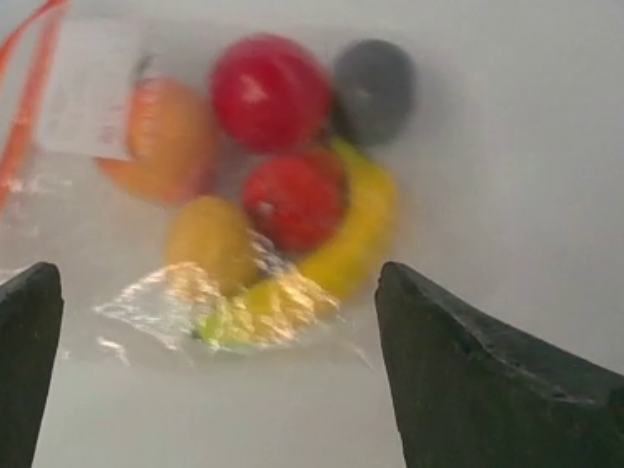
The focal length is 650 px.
Comparing the orange fruit at <172, 139> with the label, which one lies closer to the fingertips of the gripper?
orange fruit
Does 17 centimeters of forward motion overshoot the banana, in terms of where the gripper's fingertips end up? (Y/N)
Y
Please indicate whether the robot's gripper is to the left or right of the banana in the image.
left
Considering only the image's vertical axis, to reach the label, which way does the banana need to move?
up
